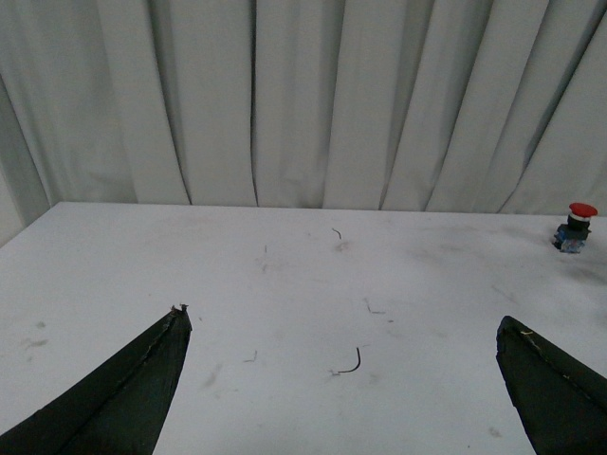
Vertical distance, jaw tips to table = 25.5 cm
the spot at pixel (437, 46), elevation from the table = 28.5 cm
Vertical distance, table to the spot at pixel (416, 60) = 26.4 cm
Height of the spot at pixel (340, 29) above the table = 30.0 cm
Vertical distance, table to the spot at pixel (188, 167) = 8.2 cm
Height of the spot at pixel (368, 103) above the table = 20.3 cm
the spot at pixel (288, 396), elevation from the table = 0.0 cm
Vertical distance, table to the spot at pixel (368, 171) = 8.7 cm
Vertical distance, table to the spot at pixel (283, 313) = 0.0 cm
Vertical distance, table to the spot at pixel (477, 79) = 24.4 cm
